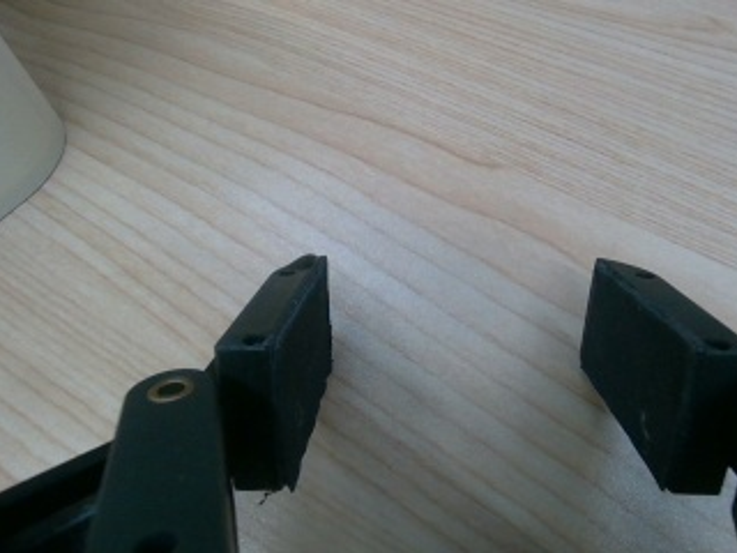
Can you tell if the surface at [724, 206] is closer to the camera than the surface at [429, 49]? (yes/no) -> yes
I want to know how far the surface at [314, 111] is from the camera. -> 0.148 m
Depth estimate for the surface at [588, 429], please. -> 0.097 m
